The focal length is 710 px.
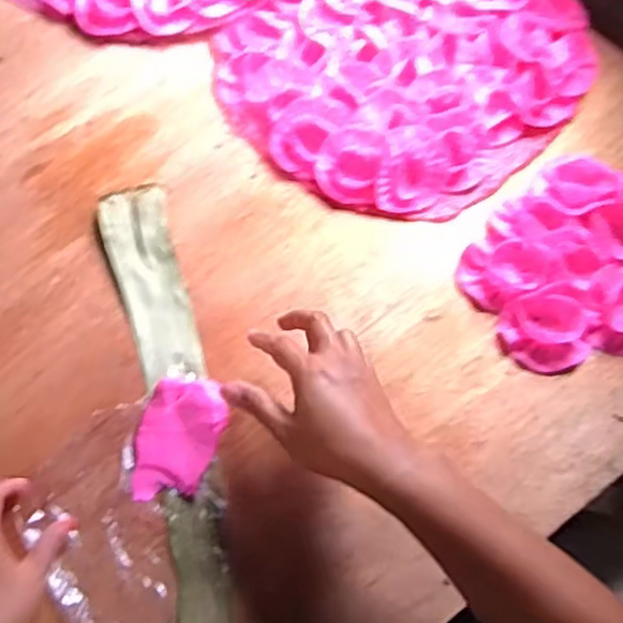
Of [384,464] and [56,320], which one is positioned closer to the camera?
[384,464]

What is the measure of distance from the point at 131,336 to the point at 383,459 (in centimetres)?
24.5

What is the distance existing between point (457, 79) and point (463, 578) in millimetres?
449

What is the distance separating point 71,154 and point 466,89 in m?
0.357

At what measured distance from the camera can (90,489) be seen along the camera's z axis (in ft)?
1.699

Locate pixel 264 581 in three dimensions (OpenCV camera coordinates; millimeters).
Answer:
(-34, 199, 503)

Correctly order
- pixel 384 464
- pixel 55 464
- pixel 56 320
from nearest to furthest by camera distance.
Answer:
pixel 384 464 → pixel 55 464 → pixel 56 320

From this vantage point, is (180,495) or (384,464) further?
(180,495)

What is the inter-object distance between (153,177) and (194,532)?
0.321 meters

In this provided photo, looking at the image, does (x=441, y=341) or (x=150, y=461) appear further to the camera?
(x=441, y=341)

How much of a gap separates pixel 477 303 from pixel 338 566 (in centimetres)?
25.1

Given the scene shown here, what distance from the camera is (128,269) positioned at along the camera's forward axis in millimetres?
604

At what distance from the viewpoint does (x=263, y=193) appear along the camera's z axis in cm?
65.9

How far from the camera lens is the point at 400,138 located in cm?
67.4

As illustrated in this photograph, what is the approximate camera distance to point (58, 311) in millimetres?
581

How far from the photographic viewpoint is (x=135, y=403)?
1.802ft

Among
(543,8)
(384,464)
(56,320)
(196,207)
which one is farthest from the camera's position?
(543,8)

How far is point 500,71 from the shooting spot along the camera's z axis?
711mm

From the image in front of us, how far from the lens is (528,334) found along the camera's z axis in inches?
24.23

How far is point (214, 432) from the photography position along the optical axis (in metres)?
0.532

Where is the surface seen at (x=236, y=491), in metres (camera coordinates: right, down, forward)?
(-0.057, 0.138, 0.530)

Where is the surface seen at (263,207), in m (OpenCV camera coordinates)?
(-0.046, -0.088, 0.653)

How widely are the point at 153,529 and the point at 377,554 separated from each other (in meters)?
0.169
